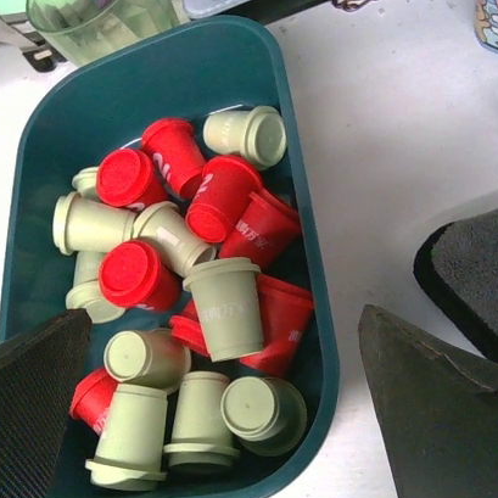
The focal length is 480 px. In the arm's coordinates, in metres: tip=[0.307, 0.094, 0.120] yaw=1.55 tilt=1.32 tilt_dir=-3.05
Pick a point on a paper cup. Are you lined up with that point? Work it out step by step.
Paper cup: pixel (222, 285)
Where the gripper would land if it went straight down: (294, 380)
Error right in the picture ~ -0.016 m
Error up in the picture ~ 0.033 m
Picture right, in the arm's axes = (cos(yaw), sin(yaw)) = (cos(1.55), sin(1.55)) = (0.021, 1.000)
Picture up, in the arm's axes = (-sin(yaw), cos(yaw)) = (-1.000, 0.021)
Move = error right * picture right + error up * picture up = -0.016 * (0.021, 1.000) + 0.033 * (-1.000, 0.021) = (-0.033, -0.015) m
Goal = tip + move = (0.307, 0.094) + (-0.033, -0.015) = (0.274, 0.079) m
Distance to move = sqrt((-0.033)**2 + (-0.015)**2) = 0.036 m
Lined up (within 0.02 m)? 0.036 >= 0.02, so no
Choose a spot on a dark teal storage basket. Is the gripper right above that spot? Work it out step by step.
Dark teal storage basket: pixel (208, 66)
Where the gripper would land if it went straight down: (294, 380)
Error right in the picture ~ -0.030 m
Error up in the picture ~ 0.178 m
Picture right, in the arm's axes = (cos(yaw), sin(yaw)) = (cos(1.55), sin(1.55)) = (0.021, 1.000)
Picture up, in the arm's axes = (-sin(yaw), cos(yaw)) = (-1.000, 0.021)
Move = error right * picture right + error up * picture up = -0.030 * (0.021, 1.000) + 0.178 * (-1.000, 0.021) = (-0.179, -0.026) m
Goal = tip + move = (0.307, 0.094) + (-0.179, -0.026) = (0.128, 0.068) m
Distance to move = sqrt((-0.179)**2 + (-0.026)**2) = 0.181 m
Lined up (within 0.02 m)? 0.181 >= 0.02, so no
